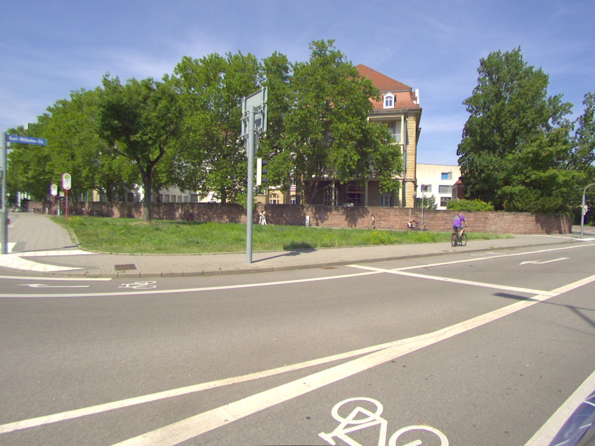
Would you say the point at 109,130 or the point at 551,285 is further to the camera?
the point at 109,130

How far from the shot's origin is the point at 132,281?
848 cm

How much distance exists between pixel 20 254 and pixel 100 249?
83.5 inches

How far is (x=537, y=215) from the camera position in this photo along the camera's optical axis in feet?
131

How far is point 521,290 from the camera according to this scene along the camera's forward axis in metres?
8.12

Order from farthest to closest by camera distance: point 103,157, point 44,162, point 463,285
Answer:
point 44,162
point 103,157
point 463,285

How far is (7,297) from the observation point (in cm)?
656

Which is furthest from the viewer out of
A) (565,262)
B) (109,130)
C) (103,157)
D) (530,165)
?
(103,157)

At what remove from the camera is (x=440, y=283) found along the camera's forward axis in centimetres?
892

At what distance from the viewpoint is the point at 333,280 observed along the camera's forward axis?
9.23 metres

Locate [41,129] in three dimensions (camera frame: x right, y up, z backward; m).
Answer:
(-39.07, 13.81, -56.41)

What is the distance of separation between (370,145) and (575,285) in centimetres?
3431

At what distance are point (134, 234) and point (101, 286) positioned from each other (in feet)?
31.9

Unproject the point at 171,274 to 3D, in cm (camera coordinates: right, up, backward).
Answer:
(-322, -126, -944)

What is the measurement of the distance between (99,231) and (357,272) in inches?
494

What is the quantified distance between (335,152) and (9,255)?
2824cm

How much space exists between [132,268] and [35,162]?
5399cm

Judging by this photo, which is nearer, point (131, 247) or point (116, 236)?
point (131, 247)

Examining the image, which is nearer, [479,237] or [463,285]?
[463,285]

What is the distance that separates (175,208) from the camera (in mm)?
47460

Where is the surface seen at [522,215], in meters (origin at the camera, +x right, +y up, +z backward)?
(23.92, 0.76, -39.20)

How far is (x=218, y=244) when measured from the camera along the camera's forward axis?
1458 cm

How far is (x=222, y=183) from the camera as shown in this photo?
41236 millimetres
